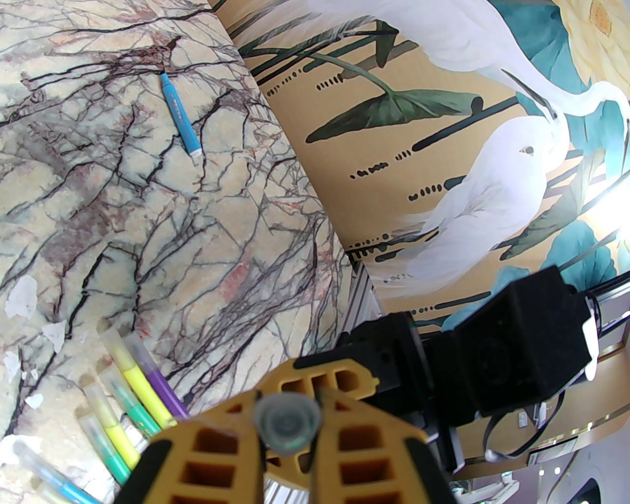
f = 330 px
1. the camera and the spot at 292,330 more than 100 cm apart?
nope
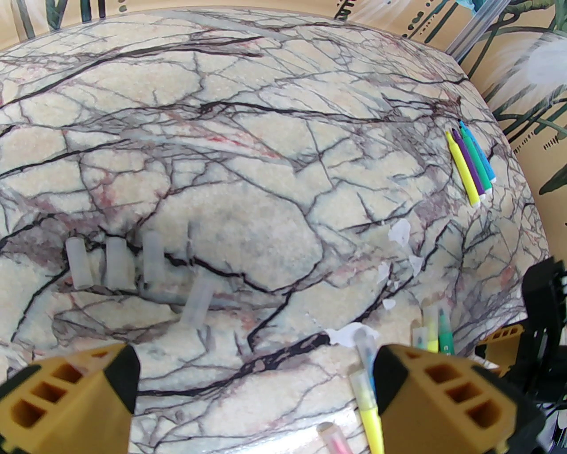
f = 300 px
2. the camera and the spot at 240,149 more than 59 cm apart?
nope
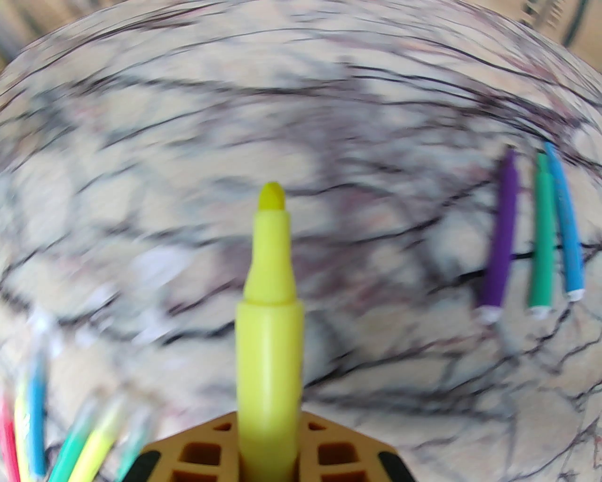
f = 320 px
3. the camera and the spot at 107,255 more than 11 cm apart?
yep
